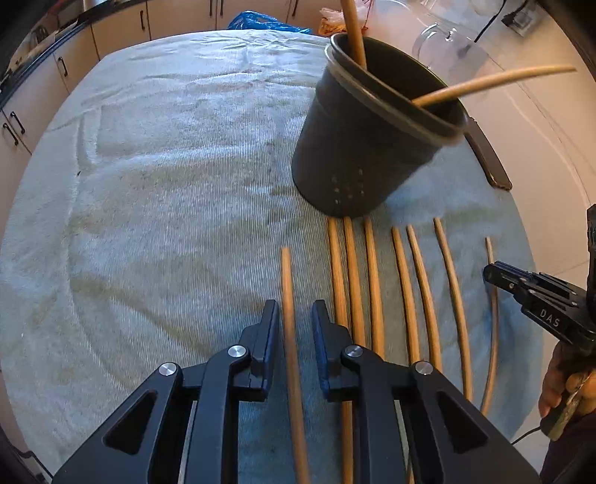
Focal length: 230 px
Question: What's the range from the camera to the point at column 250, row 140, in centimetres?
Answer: roughly 16.5 centimetres

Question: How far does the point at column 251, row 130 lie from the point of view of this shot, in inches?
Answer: roughly 6.7 inches

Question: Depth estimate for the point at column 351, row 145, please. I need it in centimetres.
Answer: roughly 10.0 centimetres

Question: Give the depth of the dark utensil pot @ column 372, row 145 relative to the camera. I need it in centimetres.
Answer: roughly 9.3 centimetres

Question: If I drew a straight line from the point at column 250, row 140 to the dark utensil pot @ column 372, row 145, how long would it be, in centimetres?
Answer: roughly 10.9 centimetres

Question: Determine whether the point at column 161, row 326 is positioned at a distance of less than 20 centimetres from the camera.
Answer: yes

